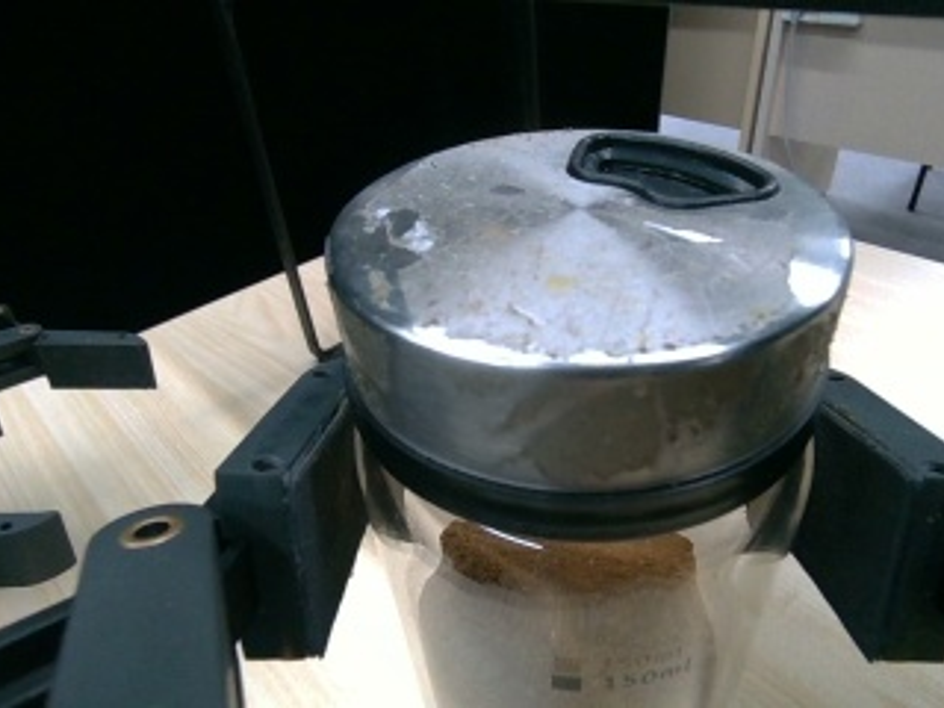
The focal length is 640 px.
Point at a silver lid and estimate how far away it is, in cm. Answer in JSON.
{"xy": [588, 328], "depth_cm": 4.7}
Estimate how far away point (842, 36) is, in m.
1.441
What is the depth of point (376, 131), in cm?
117.6
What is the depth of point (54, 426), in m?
0.348
